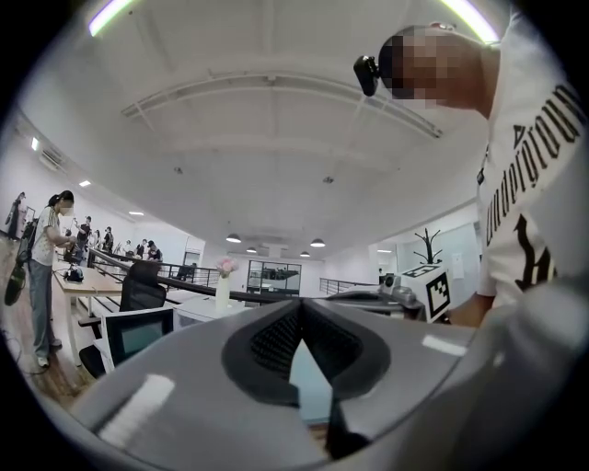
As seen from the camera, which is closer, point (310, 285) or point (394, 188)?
point (394, 188)

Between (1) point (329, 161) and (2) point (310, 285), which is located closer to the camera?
(1) point (329, 161)

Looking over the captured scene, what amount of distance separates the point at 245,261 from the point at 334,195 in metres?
5.82

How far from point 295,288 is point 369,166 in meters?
6.22

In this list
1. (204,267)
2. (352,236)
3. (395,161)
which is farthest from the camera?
(204,267)

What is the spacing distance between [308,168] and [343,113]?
1430mm

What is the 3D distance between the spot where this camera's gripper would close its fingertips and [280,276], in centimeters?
732.1

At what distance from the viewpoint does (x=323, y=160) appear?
2763 millimetres

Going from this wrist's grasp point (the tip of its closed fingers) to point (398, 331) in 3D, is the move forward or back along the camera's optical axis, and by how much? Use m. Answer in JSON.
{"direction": "back", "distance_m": 0.064}

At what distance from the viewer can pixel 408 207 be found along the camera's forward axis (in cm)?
232.7

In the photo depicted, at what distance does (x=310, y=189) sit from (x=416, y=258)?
393.1 cm

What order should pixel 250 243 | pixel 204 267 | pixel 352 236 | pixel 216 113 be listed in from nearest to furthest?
1. pixel 216 113
2. pixel 352 236
3. pixel 204 267
4. pixel 250 243

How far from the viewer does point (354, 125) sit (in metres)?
1.90

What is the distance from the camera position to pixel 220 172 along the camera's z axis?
10.413ft

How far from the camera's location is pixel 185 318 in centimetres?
53.2

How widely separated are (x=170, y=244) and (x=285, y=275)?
547.2cm

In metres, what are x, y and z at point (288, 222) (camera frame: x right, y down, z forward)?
(-0.370, -0.472, 5.718)

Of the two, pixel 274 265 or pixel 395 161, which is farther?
pixel 274 265

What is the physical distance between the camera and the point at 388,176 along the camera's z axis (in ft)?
9.21

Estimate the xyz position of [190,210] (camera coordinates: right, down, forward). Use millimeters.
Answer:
(-3319, -723, 3646)

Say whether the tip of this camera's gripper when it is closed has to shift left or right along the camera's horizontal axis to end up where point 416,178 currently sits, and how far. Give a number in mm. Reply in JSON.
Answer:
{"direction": "right", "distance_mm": 2288}

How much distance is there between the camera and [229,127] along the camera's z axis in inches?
79.91

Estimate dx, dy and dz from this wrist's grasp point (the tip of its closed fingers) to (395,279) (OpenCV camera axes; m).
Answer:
(0.161, 0.026, 0.095)

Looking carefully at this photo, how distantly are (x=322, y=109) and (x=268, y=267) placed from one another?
6889mm

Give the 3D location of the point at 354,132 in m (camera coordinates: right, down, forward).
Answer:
(1.006, -1.789, 2.023)

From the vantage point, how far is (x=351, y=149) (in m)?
2.40

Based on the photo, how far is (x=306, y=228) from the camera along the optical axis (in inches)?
240.65
